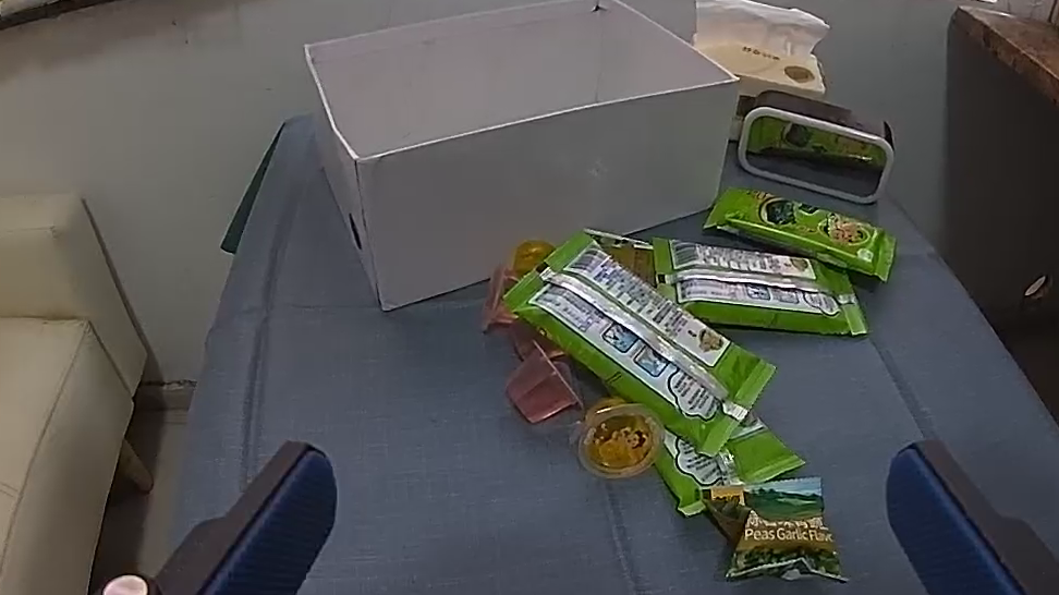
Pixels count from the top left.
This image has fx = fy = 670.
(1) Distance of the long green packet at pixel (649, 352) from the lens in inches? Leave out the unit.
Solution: 14.7
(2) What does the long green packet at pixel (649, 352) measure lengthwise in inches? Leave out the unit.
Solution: 5.9
